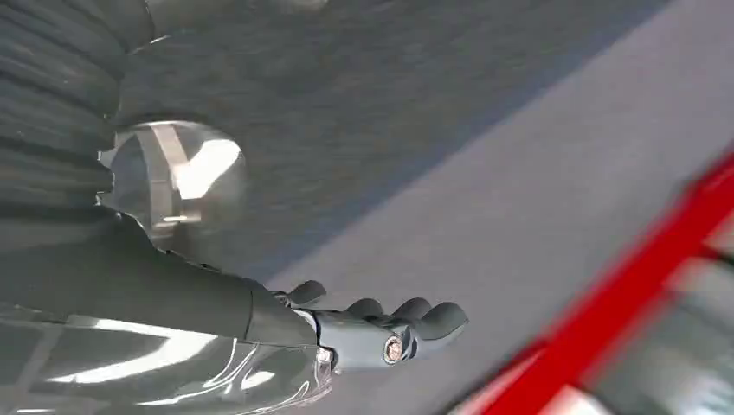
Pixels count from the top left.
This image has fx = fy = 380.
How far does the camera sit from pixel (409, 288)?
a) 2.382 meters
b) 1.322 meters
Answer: b) 1.322 meters
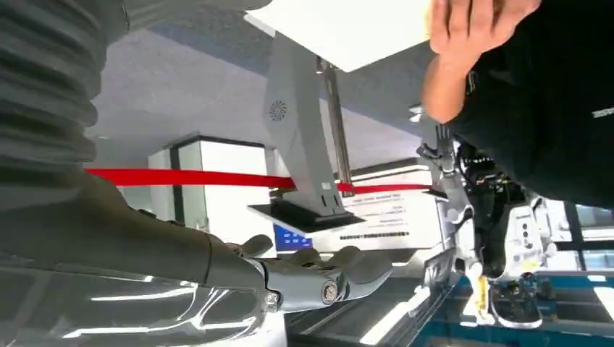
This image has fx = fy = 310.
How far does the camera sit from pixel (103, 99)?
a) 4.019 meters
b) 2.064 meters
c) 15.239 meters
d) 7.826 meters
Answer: b) 2.064 meters
